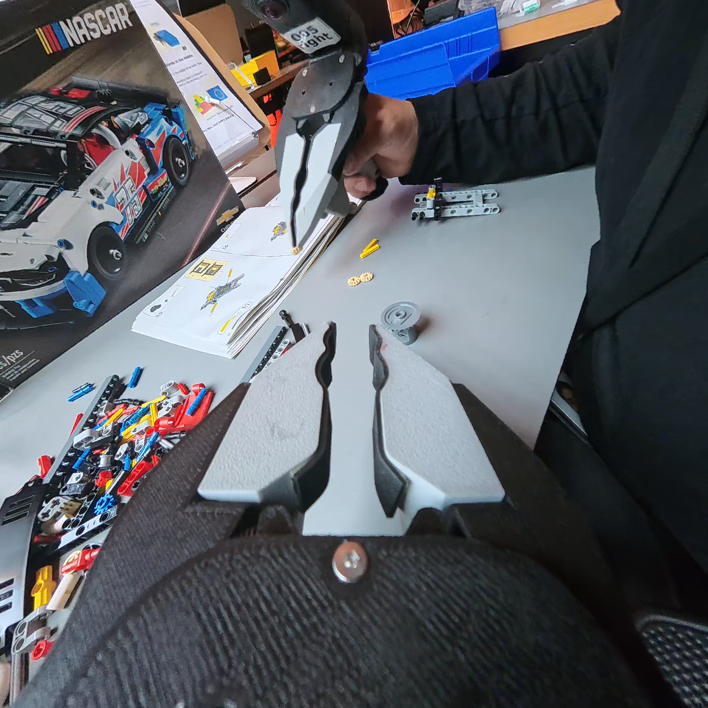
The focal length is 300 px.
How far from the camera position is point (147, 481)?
66 mm

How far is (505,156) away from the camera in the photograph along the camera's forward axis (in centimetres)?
30.9

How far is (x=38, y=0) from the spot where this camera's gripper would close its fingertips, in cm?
44.5

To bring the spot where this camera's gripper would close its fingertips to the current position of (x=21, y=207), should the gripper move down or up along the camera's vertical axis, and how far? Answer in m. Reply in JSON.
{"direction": "up", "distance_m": 0.139}

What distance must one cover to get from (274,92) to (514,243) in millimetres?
2378

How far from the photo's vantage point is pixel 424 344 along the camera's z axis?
0.221m

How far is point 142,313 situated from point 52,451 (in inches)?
7.04

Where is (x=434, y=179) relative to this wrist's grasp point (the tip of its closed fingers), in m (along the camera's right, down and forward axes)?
(0.091, -0.182, 0.182)

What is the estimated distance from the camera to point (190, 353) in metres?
0.298

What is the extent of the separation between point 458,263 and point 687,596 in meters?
0.237

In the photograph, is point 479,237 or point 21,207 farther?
point 21,207

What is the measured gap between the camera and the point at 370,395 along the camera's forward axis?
0.206 m

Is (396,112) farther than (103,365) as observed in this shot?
No

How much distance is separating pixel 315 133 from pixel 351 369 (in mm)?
204

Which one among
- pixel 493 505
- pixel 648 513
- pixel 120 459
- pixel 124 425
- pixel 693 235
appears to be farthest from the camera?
pixel 124 425

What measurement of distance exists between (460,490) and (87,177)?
0.489m

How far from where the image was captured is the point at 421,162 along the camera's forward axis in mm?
318

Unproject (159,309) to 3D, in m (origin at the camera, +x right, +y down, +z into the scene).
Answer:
(-0.246, -0.056, 0.375)

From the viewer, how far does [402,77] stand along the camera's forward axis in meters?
0.504

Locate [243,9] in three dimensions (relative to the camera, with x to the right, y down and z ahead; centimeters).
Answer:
(-149.2, -465.5, 401.2)

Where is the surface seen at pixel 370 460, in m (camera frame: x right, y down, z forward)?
(0.010, 0.063, 0.177)

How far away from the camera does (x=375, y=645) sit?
0.041 m

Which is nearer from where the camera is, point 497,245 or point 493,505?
point 493,505

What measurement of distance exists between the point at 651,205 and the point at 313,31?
0.260 meters

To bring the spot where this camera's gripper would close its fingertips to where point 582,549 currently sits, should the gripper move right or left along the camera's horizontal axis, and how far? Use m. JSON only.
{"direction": "right", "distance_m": 0.042}

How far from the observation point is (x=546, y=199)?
0.959 ft

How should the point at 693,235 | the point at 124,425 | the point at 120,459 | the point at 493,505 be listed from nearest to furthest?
the point at 493,505 < the point at 693,235 < the point at 120,459 < the point at 124,425
